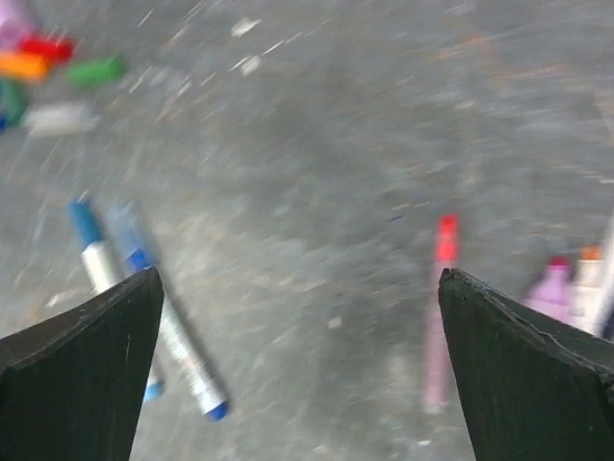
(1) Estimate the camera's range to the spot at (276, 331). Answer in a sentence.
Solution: That's 272 millimeters.
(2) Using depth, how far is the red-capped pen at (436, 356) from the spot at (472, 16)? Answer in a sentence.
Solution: They're about 195 millimeters apart.
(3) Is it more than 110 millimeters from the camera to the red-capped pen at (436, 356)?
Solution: yes
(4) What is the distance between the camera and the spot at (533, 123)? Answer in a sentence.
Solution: I'd say 268 millimeters.
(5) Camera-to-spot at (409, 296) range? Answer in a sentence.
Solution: It's 266 millimeters away.
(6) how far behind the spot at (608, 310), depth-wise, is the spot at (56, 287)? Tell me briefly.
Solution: Roughly 39 millimeters.
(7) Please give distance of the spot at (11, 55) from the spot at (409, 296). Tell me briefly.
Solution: About 283 millimeters, straight-line.
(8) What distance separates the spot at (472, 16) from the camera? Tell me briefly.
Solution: 277 millimeters, roughly.
